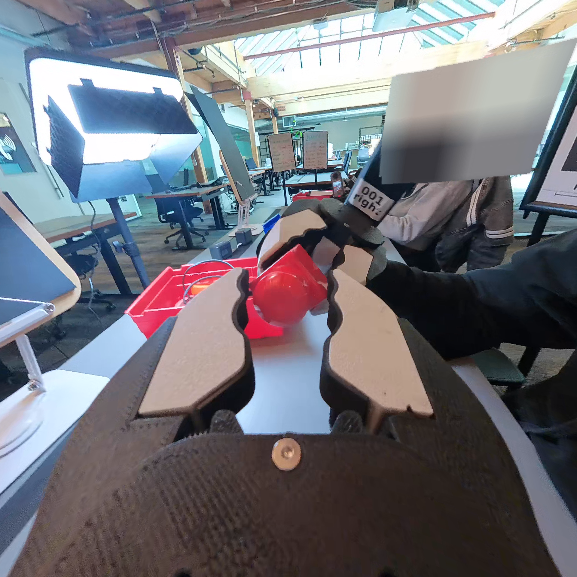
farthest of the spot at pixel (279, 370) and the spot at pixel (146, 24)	The spot at pixel (146, 24).
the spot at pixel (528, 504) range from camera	5 cm.
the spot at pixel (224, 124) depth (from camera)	114 cm.
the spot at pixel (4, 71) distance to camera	351 cm.
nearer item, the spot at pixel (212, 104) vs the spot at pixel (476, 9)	The spot at pixel (212, 104).
